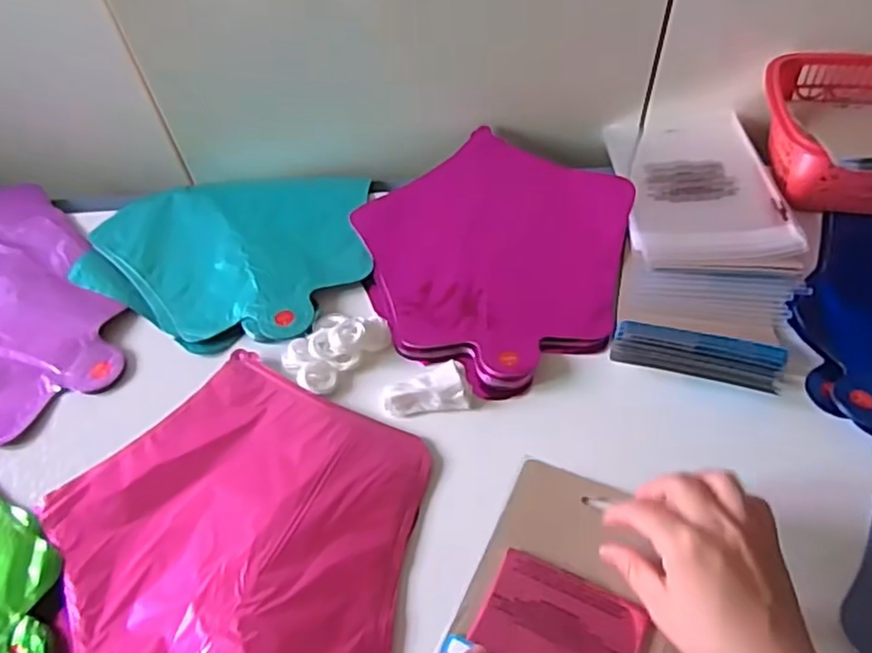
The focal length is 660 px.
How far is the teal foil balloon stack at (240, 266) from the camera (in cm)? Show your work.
Edge pixels: (69, 279), (373, 260)
Actual span ≈ 25.8 cm
Span in the image = √((373 − 69)² + (279 − 260)²) = 305 px
Distance = focal length × actual span / span in the image = 660 × 25.8 / 305 = 55.8 cm
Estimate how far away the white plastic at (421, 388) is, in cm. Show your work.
Edge pixels: (380, 399), (470, 388)
Actual span ≈ 6.4 cm
Span in the image = √((470 − 380)² + (399 − 388)²) = 91 px
Distance = focal length × actual span / span in the image = 660 × 6.4 / 91 = 46.4 cm
